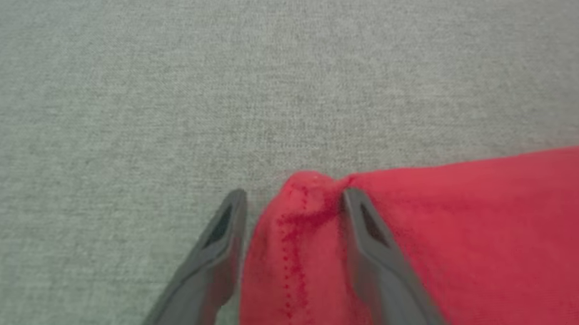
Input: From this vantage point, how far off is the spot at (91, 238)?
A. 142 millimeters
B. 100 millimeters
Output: B. 100 millimeters
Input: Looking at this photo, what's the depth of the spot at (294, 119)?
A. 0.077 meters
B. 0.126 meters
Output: B. 0.126 meters
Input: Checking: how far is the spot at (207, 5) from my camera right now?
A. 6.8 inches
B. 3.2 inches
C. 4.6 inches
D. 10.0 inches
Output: A. 6.8 inches
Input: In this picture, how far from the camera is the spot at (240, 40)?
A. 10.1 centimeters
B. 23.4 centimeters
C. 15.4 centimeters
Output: C. 15.4 centimeters
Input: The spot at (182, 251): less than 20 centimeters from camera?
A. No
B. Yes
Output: B. Yes
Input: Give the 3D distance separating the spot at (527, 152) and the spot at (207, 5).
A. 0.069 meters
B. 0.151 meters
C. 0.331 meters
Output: B. 0.151 meters
